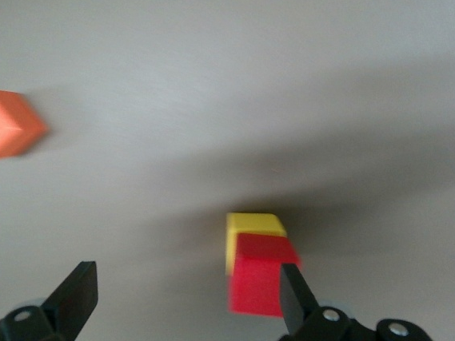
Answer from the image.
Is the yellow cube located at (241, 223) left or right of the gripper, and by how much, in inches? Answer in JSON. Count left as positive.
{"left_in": -1.6}

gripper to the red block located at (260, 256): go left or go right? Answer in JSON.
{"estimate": "right"}

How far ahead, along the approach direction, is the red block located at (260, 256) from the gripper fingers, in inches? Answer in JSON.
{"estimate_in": 2.6}

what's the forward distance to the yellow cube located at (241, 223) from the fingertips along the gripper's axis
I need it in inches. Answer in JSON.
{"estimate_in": 5.2}

